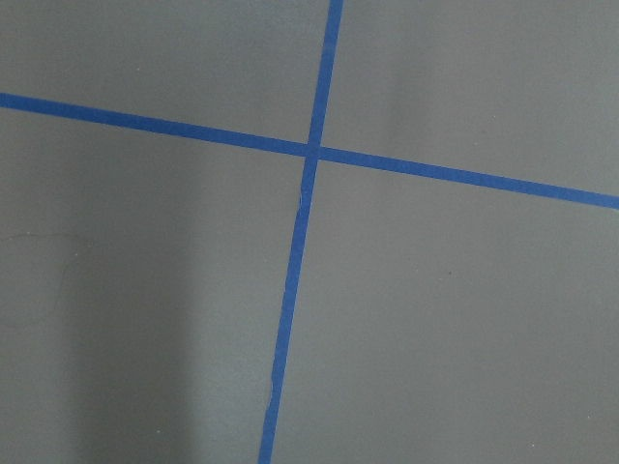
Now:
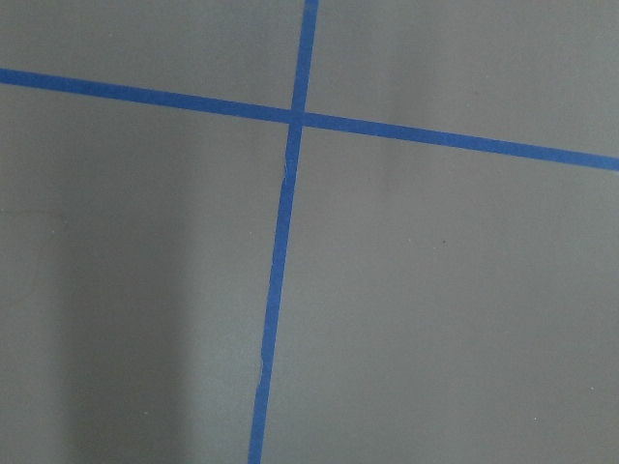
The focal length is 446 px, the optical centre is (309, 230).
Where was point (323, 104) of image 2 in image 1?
[338, 139]
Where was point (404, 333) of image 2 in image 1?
[410, 359]
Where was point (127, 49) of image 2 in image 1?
[153, 83]
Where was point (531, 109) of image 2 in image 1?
[536, 148]
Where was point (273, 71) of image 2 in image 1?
[291, 106]
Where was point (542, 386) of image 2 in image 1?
[540, 413]
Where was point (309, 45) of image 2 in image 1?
[327, 84]
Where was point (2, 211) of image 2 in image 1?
[28, 233]
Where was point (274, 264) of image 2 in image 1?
[286, 290]
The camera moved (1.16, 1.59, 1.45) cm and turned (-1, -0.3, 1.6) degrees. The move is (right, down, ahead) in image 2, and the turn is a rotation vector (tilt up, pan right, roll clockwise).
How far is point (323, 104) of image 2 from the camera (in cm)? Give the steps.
Match in image 1: (338, 139)
Lens distortion: small
With the camera's turn undone = (338, 139) rotated by (1, 0.3, -1.6) degrees = (338, 130)
Parallax in y = 130 - 104 = 26 px
Pixels from centre = 130 - 230 = -100 px
Depth = (focal length * move down - pixels from centre * move ahead) / parallax = (446 * 1.59 - (-100) * 1.45) / 26 = (709.14 - (-145)) / 26 = 854.14 / 26 = 32.9 cm
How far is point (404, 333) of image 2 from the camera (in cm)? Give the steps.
Match in image 1: (410, 359)
Lens distortion: small
With the camera's turn undone = (410, 359) rotated by (1, 0.3, -1.6) degrees = (415, 348)
Parallax in y = 348 - 333 = 15 px
Pixels from centre = 348 - 230 = 118 px
Depth = (focal length * move down - pixels from centre * move ahead) / parallax = (446 * 1.59 - 118 * 1.45) / 15 = (709.14 - 171.1) / 15 = 538.04 / 15 = 35.9 cm
